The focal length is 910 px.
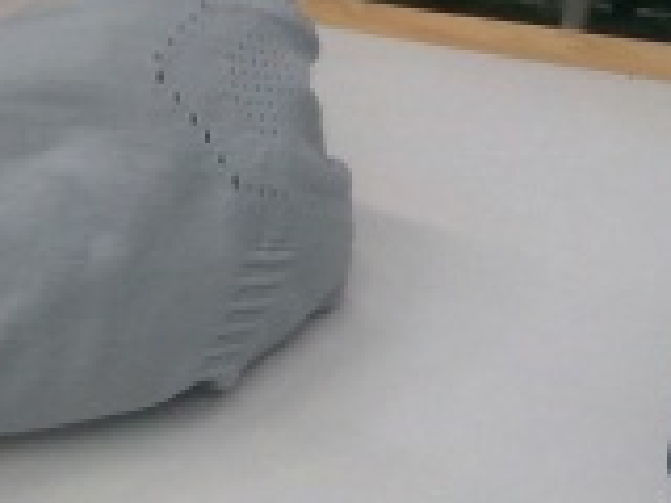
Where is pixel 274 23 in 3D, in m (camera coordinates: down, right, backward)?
(-0.063, -0.017, -0.254)

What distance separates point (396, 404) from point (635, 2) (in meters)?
1.915

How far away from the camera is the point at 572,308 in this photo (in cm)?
30.5

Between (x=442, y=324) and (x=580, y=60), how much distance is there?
26.9 centimetres

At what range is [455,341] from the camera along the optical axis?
0.947 feet

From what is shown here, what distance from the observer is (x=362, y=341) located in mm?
285

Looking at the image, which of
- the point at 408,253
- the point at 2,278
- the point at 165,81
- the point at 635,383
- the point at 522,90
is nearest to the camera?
the point at 2,278

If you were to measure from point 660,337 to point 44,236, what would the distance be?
18.8 cm

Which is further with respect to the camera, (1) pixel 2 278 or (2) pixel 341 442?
(2) pixel 341 442

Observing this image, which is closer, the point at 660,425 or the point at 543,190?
the point at 660,425

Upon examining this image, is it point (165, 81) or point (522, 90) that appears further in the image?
point (522, 90)

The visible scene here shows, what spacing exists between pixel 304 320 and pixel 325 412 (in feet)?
0.095

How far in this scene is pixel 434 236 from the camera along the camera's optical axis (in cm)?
33.5

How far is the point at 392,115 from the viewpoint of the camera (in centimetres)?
41.2

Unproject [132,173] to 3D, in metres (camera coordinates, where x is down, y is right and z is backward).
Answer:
(-0.019, -0.049, -0.216)

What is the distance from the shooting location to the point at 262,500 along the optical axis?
0.232 metres

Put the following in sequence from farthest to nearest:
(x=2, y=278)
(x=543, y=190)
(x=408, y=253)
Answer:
(x=543, y=190)
(x=408, y=253)
(x=2, y=278)

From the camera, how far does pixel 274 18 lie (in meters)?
0.255

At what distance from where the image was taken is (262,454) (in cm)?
24.5

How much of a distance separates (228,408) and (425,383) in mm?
57

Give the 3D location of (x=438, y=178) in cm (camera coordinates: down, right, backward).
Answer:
(-2.8, 3.7, -36.7)

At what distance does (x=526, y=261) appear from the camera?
1.067 feet

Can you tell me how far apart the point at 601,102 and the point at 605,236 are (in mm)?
108
